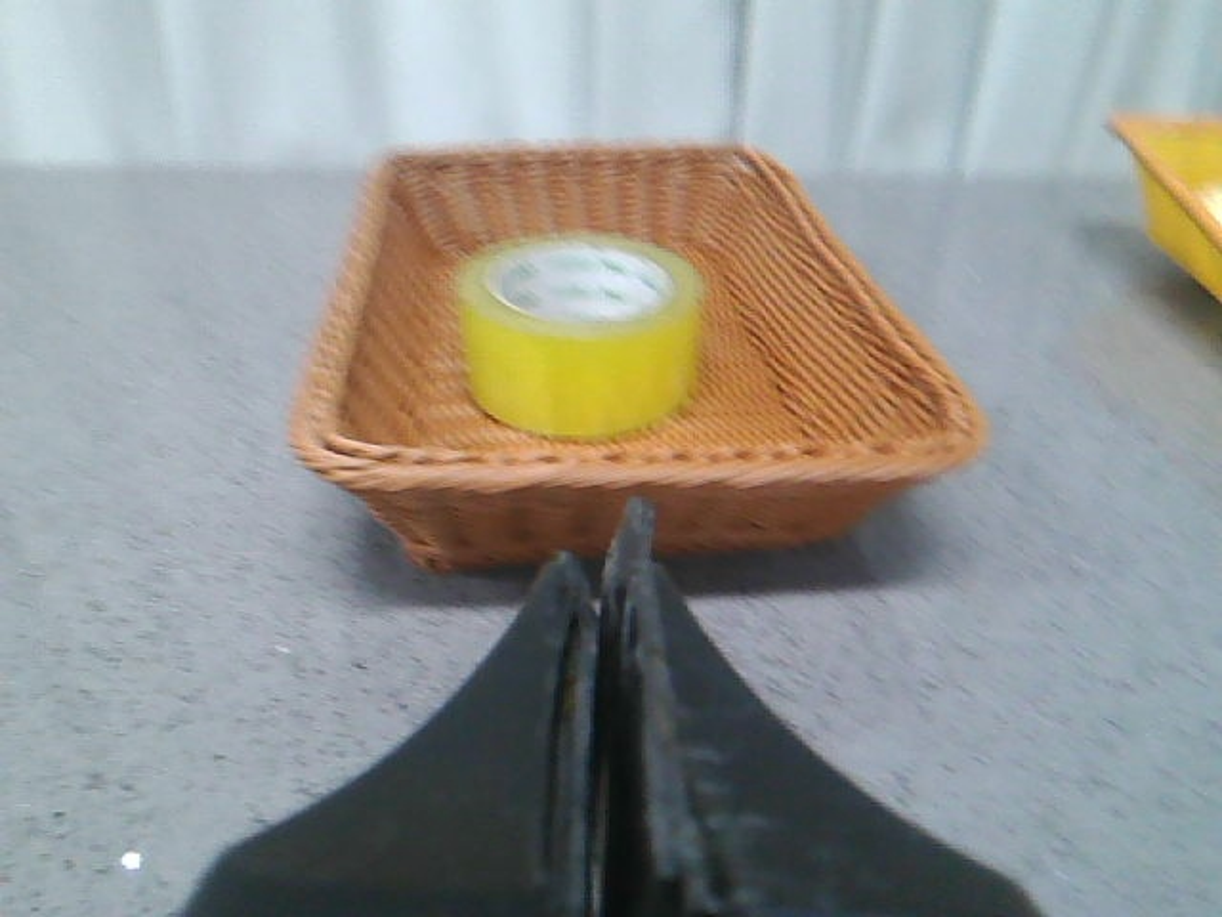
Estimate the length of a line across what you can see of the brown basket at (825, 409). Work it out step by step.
Real span ~ 24.1 cm
Opposite edges: (309, 370), (910, 328)
Span in pixels = sqrt((910 - 309)**2 + (370 - 328)**2) = 602 px
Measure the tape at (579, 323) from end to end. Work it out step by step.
Real span ~ 10.2 cm
Opposite edges: (464, 337), (697, 337)
Span in pixels = 697 - 464 = 233 px
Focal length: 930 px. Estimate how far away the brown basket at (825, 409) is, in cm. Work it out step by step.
Distance from the camera = focal length * real span / span in pixels = 930 * 24.1 / 602 = 37.2 cm
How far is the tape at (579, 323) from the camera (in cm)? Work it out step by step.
Distance from the camera = focal length * real span / span in pixels = 930 * 10.2 / 233 = 40.7 cm
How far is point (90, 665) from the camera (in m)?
0.310
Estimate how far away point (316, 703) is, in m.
0.298
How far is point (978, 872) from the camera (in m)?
0.060
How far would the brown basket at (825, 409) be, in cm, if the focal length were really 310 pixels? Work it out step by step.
Distance from the camera = focal length * real span / span in pixels = 310 * 24.1 / 602 = 12.4 cm
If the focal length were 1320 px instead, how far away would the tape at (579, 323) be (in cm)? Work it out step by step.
Distance from the camera = focal length * real span / span in pixels = 1320 * 10.2 / 233 = 57.8 cm
